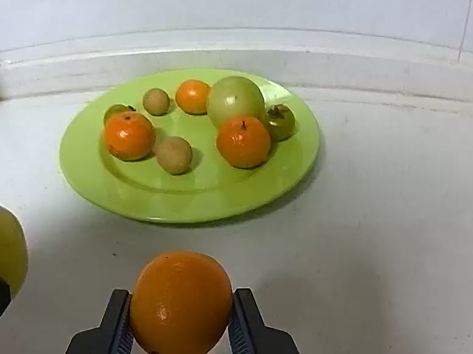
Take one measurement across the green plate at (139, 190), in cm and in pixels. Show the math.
Real size ≈ 21.2 cm
Edge pixels: (60, 146), (319, 146)
Apparent size = 319 − 60 = 259 px
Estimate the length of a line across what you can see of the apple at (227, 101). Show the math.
Real size ≈ 4.6 cm
Edge pixels: (207, 104), (262, 96)
Apparent size = √((262 − 207)² + (104 − 96)²) = 56 px
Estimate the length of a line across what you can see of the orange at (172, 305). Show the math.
Real size ≈ 2.9 cm
Edge pixels: (132, 295), (229, 319)
Apparent size = √((229 − 132)² + (319 − 295)²) = 100 px
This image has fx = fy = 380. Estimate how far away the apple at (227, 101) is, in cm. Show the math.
Distance from the camera = focal length × real size ÷ apparent size = 380 × 4.6 ÷ 56 = 31.2 cm
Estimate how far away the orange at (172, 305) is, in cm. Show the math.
Distance from the camera = focal length × real size ÷ apparent size = 380 × 2.9 ÷ 100 = 11.0 cm
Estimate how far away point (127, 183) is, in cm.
28.1
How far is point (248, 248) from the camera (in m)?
0.238
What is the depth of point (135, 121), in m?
0.289
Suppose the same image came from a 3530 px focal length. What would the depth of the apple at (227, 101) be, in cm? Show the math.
Distance from the camera = focal length × real size ÷ apparent size = 3530 × 4.6 ÷ 56 = 290.0 cm
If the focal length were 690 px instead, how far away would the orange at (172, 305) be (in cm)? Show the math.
Distance from the camera = focal length × real size ÷ apparent size = 690 × 2.9 ÷ 100 = 20.0 cm
